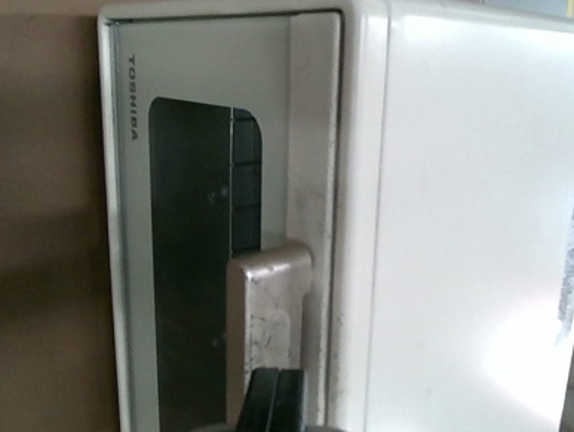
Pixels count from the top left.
Which is farther from the spot the photo was taken from, the spot at pixel (x=349, y=229) or the spot at pixel (x=241, y=162)? Answer in a sentence.
The more distant is the spot at pixel (x=241, y=162).
As seen in the photo, which lies farther from the camera: the spot at pixel (x=40, y=8) or the spot at pixel (x=439, y=155)? Answer in a sentence.
The spot at pixel (x=40, y=8) is the farther one.
Say the depth of the spot at pixel (x=423, y=83). No need to be exact. Answer in a sentence.
The camera is 182 millimeters from the spot at pixel (x=423, y=83).
Let me know the depth of the spot at pixel (x=249, y=92). No need to be exact. Tell me briefly.
Close to 205 millimeters.
Camera-to-spot at pixel (x=258, y=103) range? No need to be exact. Answer in a sentence.
It's roughly 201 millimeters from the lens.
